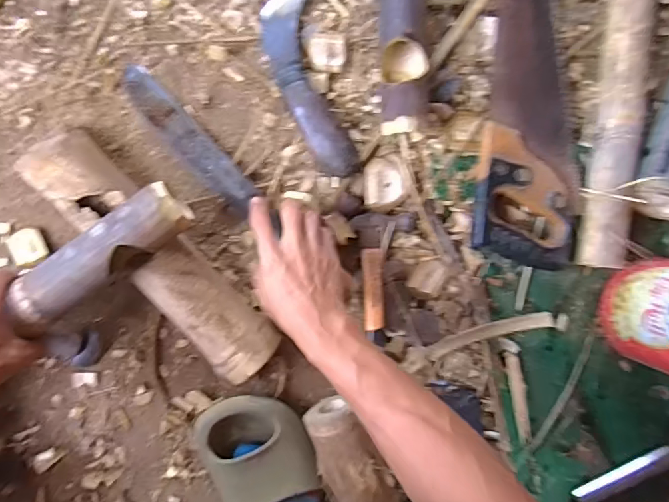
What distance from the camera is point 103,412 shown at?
515 mm

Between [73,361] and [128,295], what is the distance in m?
0.090

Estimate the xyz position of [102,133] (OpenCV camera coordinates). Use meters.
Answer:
(-0.252, -0.127, 0.498)

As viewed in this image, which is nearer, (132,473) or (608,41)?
(132,473)

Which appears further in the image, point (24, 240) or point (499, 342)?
point (499, 342)

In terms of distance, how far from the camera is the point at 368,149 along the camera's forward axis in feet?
1.777

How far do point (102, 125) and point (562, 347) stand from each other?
58.0 centimetres

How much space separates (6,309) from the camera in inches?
16.39

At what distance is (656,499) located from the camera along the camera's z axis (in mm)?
638

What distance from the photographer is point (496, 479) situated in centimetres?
36.5

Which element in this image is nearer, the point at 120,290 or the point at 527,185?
the point at 120,290

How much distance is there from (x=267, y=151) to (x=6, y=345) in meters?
0.320

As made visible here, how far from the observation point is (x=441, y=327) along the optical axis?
23.15 inches

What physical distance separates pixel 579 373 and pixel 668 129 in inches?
11.56

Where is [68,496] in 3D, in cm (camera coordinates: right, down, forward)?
(-29.3, 26.9, 51.3)

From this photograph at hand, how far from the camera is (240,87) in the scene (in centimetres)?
53.0

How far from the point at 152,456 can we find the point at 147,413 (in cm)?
4.8

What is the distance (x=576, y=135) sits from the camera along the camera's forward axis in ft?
1.990

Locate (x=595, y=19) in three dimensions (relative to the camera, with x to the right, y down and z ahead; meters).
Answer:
(0.305, -0.275, 0.592)

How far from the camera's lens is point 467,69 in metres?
0.562

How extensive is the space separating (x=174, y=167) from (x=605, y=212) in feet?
1.572
